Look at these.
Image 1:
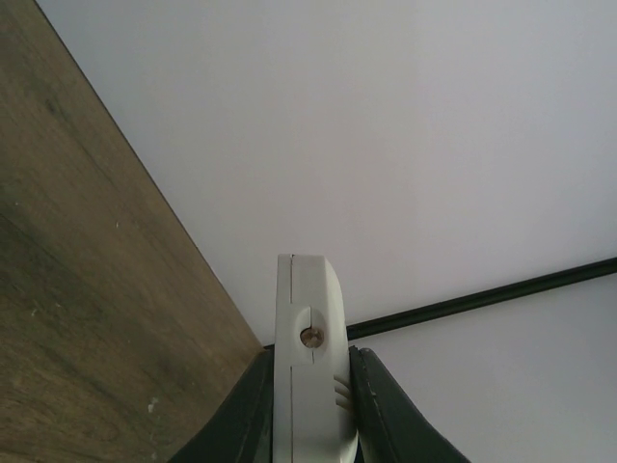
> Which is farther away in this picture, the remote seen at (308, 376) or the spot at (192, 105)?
The spot at (192, 105).
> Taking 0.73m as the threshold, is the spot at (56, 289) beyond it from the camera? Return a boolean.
False
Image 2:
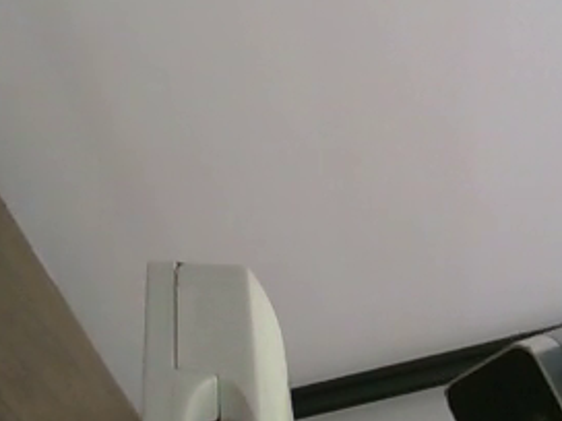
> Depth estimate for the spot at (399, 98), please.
Around 0.695m.
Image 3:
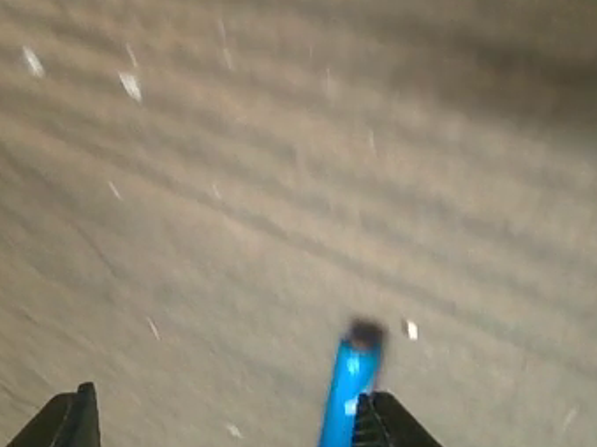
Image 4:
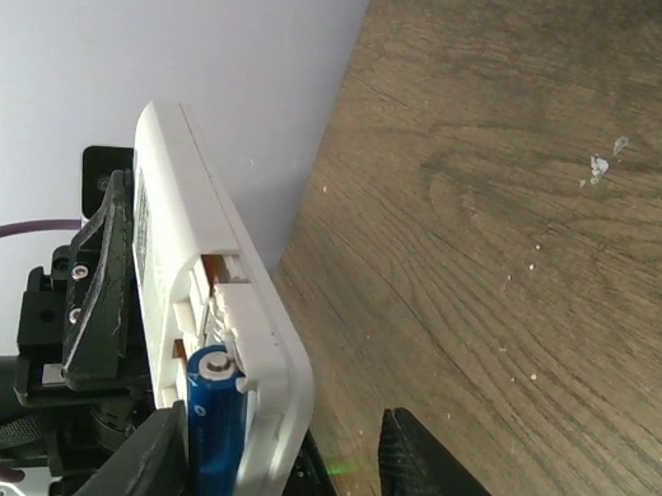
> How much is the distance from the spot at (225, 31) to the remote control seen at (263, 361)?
Around 0.545m.
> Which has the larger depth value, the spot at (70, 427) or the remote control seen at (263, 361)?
The spot at (70, 427).
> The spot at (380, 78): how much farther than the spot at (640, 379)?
Around 0.252m.
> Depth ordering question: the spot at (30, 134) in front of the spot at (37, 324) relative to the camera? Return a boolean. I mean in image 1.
False
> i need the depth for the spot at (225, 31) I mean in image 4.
Around 0.544m.
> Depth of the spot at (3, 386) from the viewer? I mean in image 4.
Around 0.238m.
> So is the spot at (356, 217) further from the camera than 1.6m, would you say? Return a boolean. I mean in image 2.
False
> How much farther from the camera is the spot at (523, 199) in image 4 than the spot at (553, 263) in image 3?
0.150m.
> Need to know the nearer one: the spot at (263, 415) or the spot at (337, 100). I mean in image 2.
The spot at (263, 415).
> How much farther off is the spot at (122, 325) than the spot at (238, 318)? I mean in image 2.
Around 0.741m.
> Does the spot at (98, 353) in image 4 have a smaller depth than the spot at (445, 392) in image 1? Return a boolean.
True
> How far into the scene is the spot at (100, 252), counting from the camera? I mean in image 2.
Around 0.755m.
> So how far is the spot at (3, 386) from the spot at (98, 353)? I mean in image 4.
Around 0.102m.
